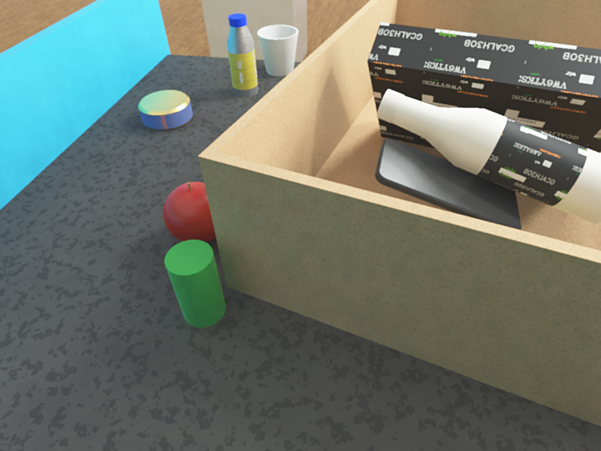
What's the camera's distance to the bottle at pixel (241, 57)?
approximately 29.0 inches
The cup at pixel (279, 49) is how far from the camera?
approximately 31.7 inches
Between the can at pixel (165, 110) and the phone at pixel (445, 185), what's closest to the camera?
the phone
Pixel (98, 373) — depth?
approximately 15.3 inches
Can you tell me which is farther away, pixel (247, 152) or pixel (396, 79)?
pixel (396, 79)
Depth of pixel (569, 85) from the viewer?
approximately 16.4 inches
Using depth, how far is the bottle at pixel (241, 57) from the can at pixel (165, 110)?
approximately 6.5 inches
